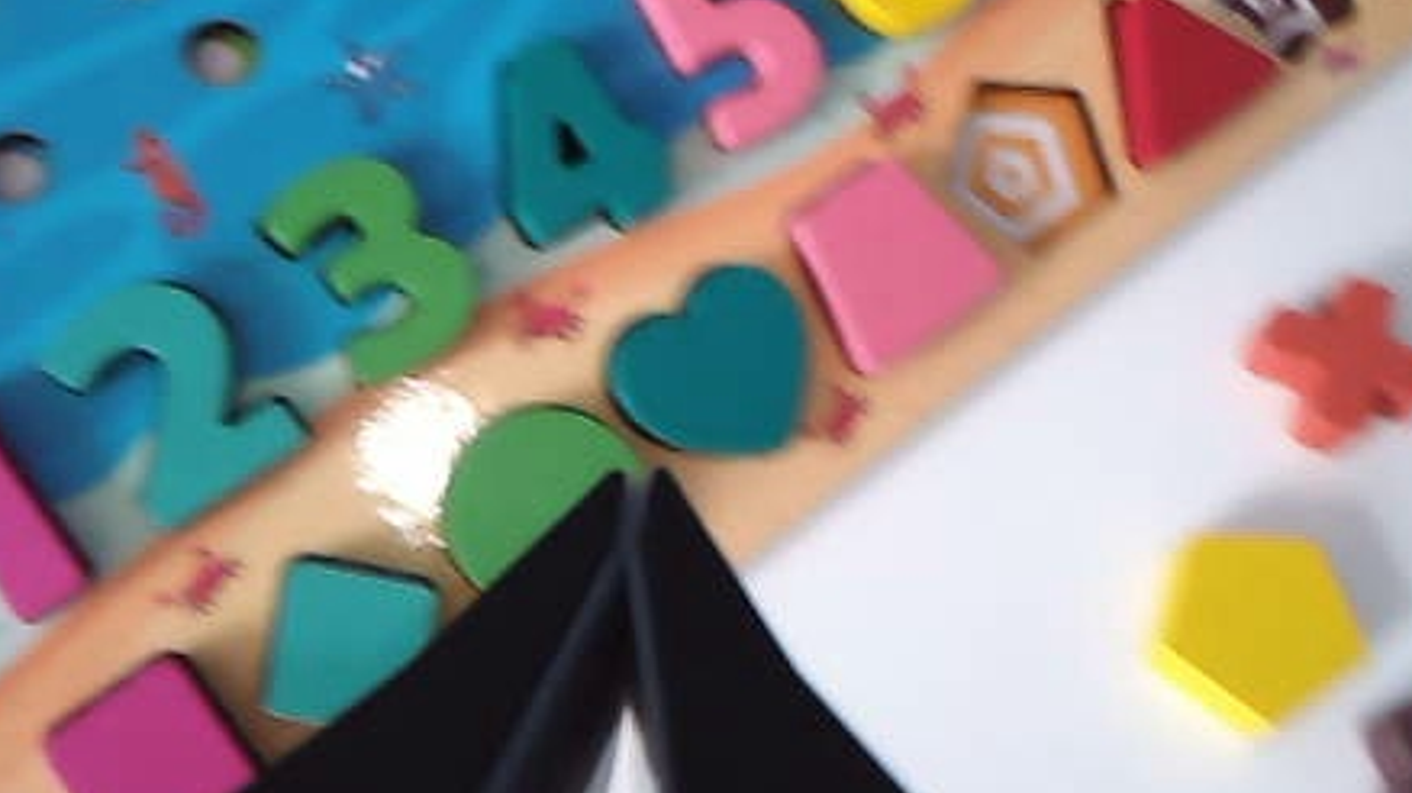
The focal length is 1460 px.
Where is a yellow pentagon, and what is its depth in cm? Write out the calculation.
Position in the image: (1255, 633)
Edge pixels: (1172, 682), (1327, 561)
Span in pixels = √((1327 − 1172)² + (682 − 561)²) = 197 px
Actual span ≈ 3.3 cm
Depth = focal length × actual span / span in pixels = 1460 × 3.3 / 197 = 24.5 cm
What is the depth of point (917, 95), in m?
0.267
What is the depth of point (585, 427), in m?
0.237
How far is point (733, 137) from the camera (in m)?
0.254
